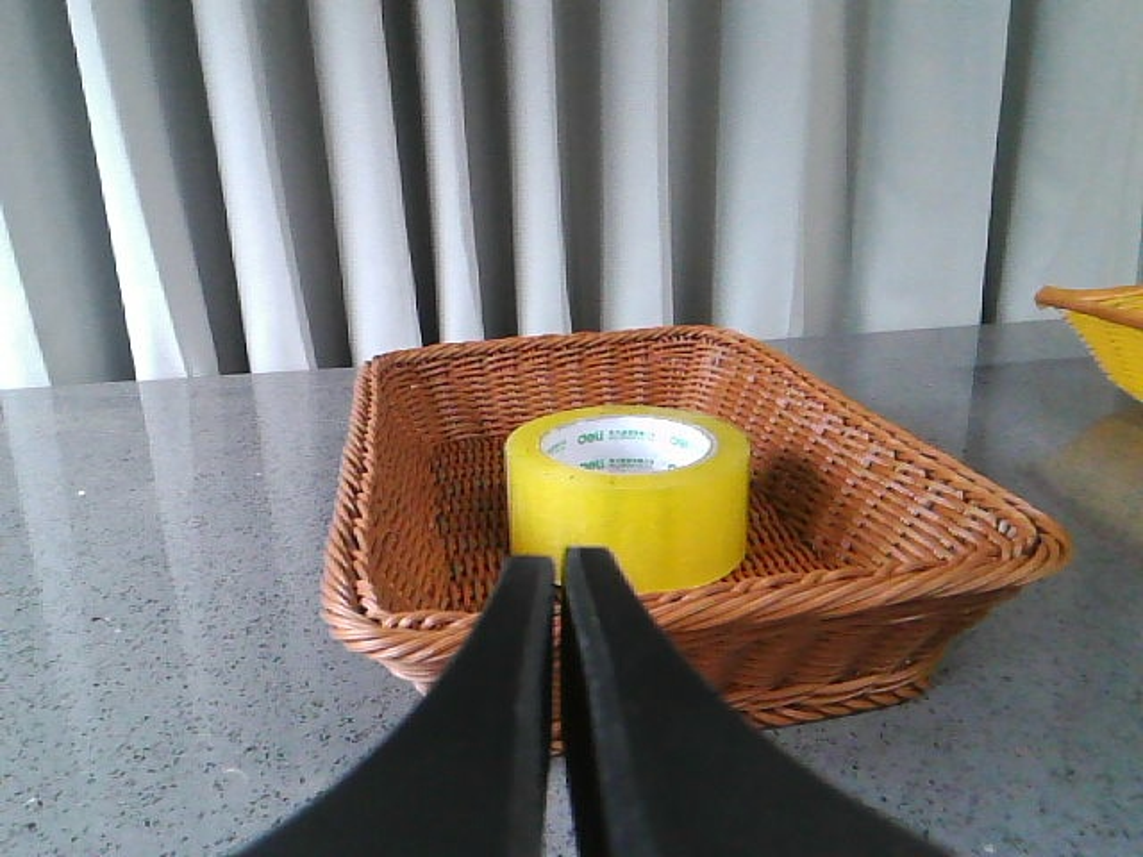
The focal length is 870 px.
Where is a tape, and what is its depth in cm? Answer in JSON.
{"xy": [624, 497], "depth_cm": 35.0}
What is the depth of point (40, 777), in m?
0.29
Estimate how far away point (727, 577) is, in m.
0.38
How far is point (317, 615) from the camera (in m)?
0.38
